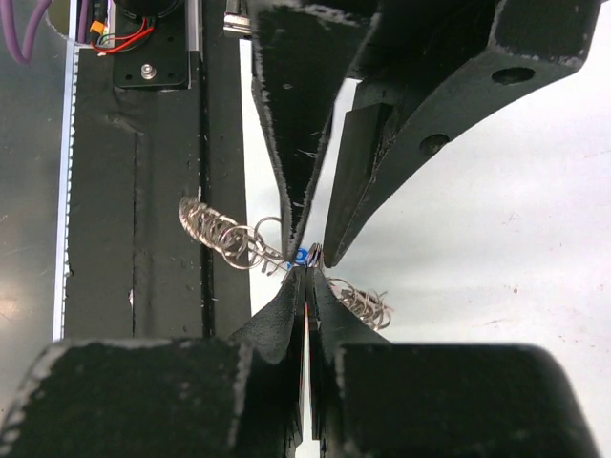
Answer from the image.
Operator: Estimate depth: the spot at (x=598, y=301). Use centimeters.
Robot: roughly 35.6 cm
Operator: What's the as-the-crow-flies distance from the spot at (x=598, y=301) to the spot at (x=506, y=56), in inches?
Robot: roughly 15.2 in
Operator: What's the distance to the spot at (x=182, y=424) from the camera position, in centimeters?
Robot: roughly 3.0 cm
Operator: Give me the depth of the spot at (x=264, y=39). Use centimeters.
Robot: roughly 6.6 cm
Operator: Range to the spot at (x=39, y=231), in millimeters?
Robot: roughly 339 mm
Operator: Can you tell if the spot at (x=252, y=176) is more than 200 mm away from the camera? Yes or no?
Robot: yes
